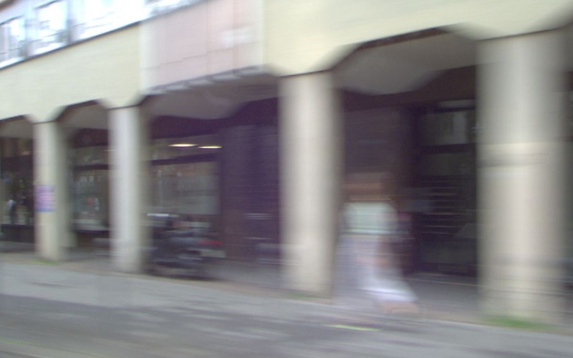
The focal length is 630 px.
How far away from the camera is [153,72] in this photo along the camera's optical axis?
1148 cm

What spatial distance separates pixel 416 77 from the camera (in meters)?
10.4

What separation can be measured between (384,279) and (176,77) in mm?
5884

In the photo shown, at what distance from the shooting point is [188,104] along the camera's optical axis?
504 inches

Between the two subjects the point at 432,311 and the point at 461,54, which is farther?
the point at 461,54

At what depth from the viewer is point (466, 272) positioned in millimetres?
10920

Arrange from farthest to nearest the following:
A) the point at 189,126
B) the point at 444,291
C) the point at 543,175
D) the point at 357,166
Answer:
1. the point at 189,126
2. the point at 357,166
3. the point at 444,291
4. the point at 543,175

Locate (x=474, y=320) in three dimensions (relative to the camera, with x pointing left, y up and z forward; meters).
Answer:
(-2.22, -1.60, 7.40)

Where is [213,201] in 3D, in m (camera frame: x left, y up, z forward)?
(1.65, -0.50, 14.13)

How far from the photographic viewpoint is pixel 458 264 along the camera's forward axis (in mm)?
12412

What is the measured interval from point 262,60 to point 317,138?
1.61 meters

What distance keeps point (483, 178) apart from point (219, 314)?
762 centimetres

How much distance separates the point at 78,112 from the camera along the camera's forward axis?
14306 millimetres

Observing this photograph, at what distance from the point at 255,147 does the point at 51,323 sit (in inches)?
264

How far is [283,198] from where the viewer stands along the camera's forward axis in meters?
12.8

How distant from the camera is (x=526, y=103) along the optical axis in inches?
278

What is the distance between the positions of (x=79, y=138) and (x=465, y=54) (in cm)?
1238

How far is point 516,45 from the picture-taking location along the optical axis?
23.5 feet

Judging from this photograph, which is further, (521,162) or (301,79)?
(301,79)

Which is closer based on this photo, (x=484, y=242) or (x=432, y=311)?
(x=432, y=311)

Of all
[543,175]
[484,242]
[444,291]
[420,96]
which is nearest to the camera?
[543,175]

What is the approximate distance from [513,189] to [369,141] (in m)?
4.33

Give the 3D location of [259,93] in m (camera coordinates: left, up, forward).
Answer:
(0.49, 1.51, 11.68)
